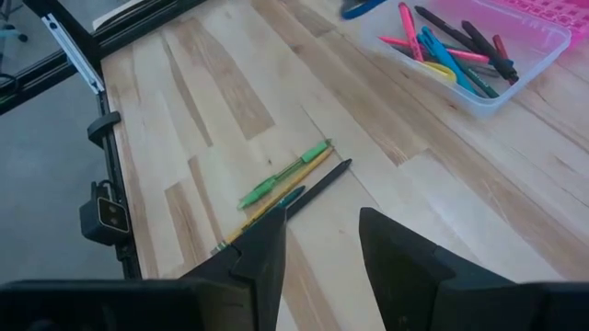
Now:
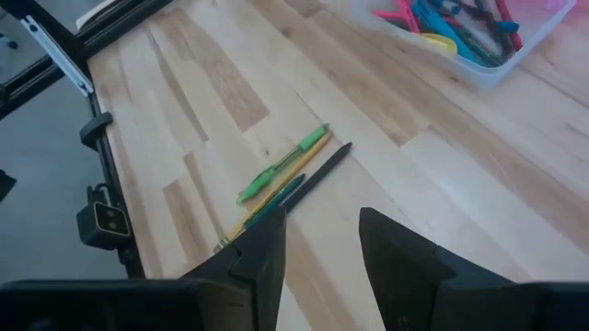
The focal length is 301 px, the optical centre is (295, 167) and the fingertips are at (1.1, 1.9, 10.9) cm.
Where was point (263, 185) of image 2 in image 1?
[264, 193]
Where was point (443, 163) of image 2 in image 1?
[437, 185]
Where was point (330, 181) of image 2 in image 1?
[329, 194]
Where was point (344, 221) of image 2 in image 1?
[339, 233]
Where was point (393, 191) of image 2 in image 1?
[388, 208]
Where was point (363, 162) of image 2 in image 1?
[361, 178]
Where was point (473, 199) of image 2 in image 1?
[463, 221]
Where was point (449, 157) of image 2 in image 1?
[443, 180]
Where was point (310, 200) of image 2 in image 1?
[308, 211]
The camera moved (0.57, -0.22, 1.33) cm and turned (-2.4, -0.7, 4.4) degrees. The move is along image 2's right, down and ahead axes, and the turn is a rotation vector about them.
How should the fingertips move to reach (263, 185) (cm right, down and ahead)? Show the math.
Match in image 1: (264, 193)
Lens distortion: small
Corrected for the turn = (264, 193) rotated by (2.4, 0.7, -4.4) degrees = (269, 182)
Shift in x = 269 - 263 = 6 px, too small to triangulate
Depth ~ 35.0 cm
Right of the camera = (x - centre x) * depth / focal length = (263 - 295) * 35.0 / 301 = -3.7 cm
Down from the camera = (y - centre y) * depth / focal length = (185 - 167) * 35.0 / 301 = 2.1 cm
Offset = (right, down, depth) - fingertips = (-3.7, 2.1, 35.0) - (1.1, 1.9, 10.9) = (-4.8, 0.2, 24.1) cm
Between the fingers? no
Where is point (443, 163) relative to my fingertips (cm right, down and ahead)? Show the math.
Match in image 1: (437, 185)
Lens distortion: small
Corrected for the turn = (437, 185) rotated by (2.4, 0.7, -4.4) degrees = (442, 161)
Shift in y = 161 - 163 = -2 px, too small to triangulate
Depth ~ 30.4 cm
Right of the camera = (x - centre x) * depth / focal length = (443 - 295) * 30.4 / 301 = 14.9 cm
Down from the camera = (y - centre y) * depth / focal length = (163 - 167) * 30.4 / 301 = -0.4 cm
Offset = (right, down, depth) - fingertips = (14.9, -0.4, 30.4) - (1.1, 1.9, 10.9) = (13.8, -2.3, 19.5) cm
Between the fingers? no
